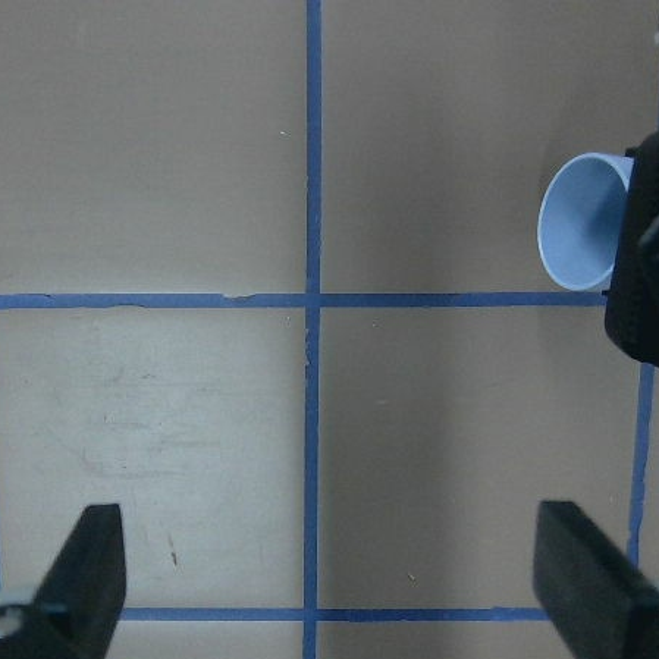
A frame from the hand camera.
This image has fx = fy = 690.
what is distance of the cup at (581, 213) to the camera
(in centimeters) 42.2 centimetres
Q: lateral offset of the cup at (581, 213) from the end effector's fingertips. (in centimeters) right 16.8 centimetres
